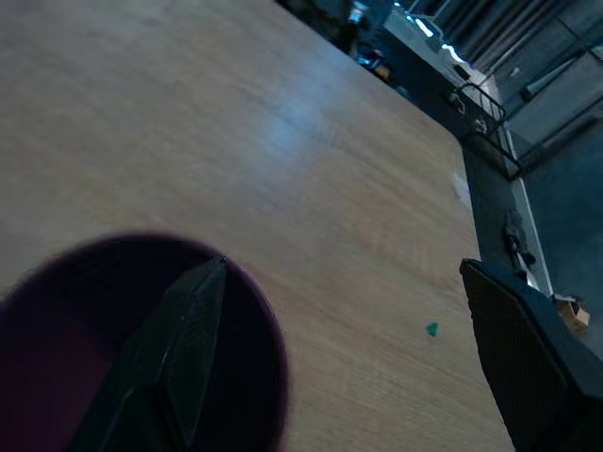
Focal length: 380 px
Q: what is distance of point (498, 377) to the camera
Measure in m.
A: Depth: 0.083 m.
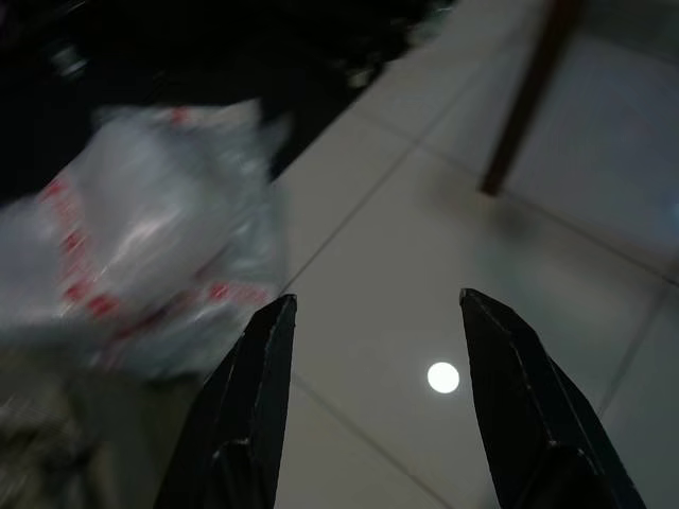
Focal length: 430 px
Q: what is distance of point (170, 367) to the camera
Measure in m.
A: Depth: 0.673 m.
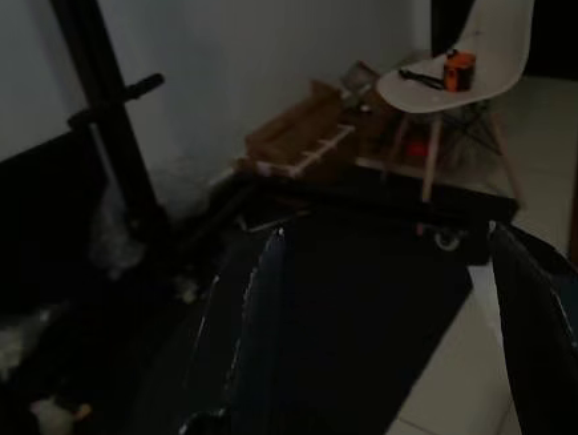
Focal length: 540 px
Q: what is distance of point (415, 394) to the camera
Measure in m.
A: Depth: 1.099 m.
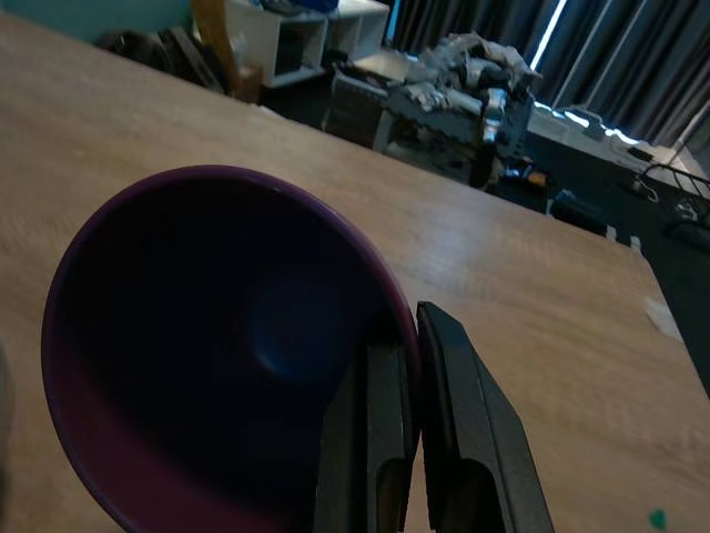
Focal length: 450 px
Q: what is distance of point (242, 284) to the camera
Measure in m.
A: Depth: 0.134 m.
